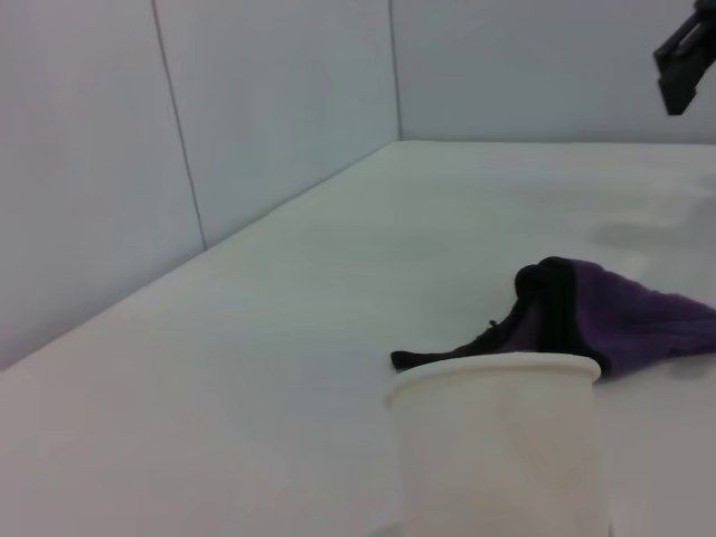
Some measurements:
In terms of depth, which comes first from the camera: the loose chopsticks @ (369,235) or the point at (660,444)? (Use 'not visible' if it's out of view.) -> not visible
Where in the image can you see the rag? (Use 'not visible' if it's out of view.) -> (632,322)
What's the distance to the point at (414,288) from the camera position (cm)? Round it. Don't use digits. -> forty-eight centimetres
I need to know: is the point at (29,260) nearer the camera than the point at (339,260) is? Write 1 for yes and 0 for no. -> 1
